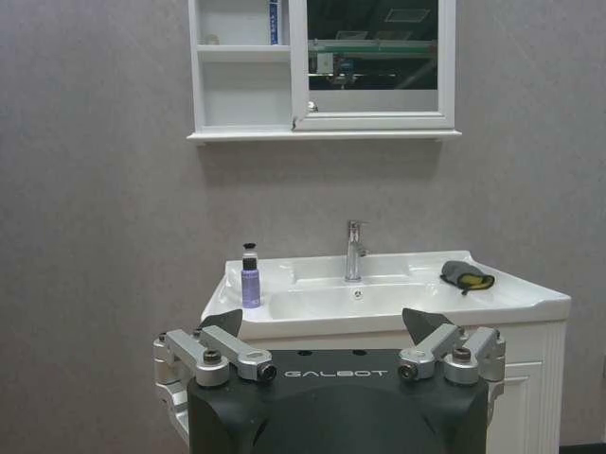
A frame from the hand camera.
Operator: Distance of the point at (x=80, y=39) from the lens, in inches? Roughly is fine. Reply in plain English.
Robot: The distance between the lens and the point at (x=80, y=39) is 27 in.
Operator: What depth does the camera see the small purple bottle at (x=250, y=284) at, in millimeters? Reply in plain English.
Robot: The camera sees the small purple bottle at (x=250, y=284) at a depth of 620 mm.
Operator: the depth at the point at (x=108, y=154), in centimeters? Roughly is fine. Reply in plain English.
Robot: The range from the camera to the point at (x=108, y=154) is 71 cm.
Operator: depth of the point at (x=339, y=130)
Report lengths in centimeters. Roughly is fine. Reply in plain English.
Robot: The point at (x=339, y=130) sits 71 cm from the camera.
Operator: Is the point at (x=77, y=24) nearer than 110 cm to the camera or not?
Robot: yes
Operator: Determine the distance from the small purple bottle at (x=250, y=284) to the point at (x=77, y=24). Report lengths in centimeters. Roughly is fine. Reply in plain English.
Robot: The 3D distance between the small purple bottle at (x=250, y=284) and the point at (x=77, y=24) comes to 57 cm.
